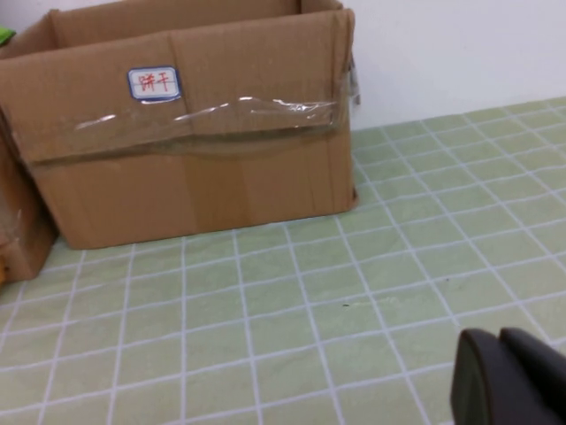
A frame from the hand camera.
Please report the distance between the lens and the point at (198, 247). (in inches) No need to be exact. about 20 in
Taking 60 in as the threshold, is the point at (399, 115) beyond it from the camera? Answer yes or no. no
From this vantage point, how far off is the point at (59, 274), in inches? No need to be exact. about 19 in
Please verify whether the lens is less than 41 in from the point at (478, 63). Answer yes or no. yes
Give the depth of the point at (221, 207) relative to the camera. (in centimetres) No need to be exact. about 50 cm
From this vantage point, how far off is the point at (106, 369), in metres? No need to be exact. about 0.39 m
